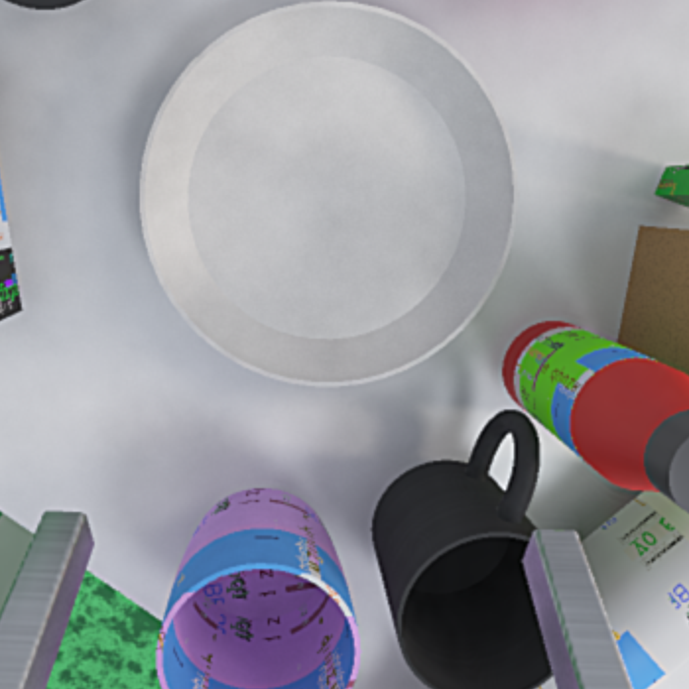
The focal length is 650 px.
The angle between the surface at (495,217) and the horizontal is 48°.
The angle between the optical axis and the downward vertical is 15°.
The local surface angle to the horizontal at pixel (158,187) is 50°.
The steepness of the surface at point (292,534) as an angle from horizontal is 88°.
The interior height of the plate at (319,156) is 17 millimetres.
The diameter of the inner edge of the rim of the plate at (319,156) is 151 millimetres.
